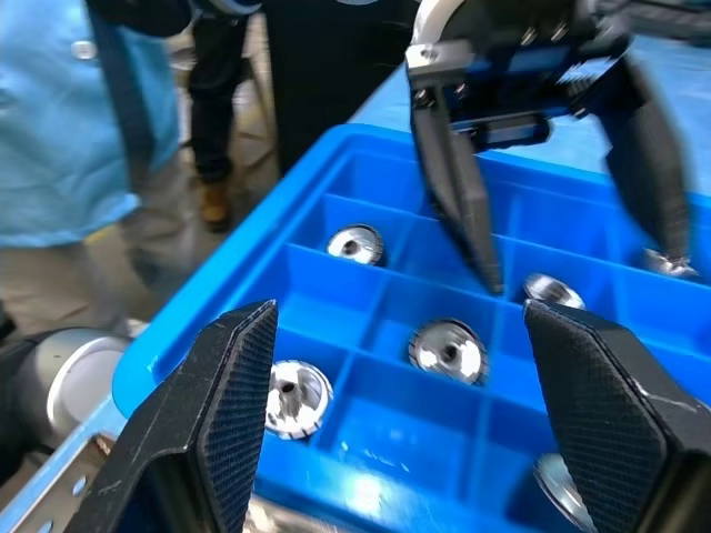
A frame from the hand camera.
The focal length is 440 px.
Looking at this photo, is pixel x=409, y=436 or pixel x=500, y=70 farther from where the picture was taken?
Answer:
pixel x=409, y=436
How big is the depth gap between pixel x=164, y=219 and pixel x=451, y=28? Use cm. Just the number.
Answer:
72.6
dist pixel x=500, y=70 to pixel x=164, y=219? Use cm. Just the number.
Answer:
84.7
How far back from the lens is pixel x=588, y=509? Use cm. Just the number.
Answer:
7.6
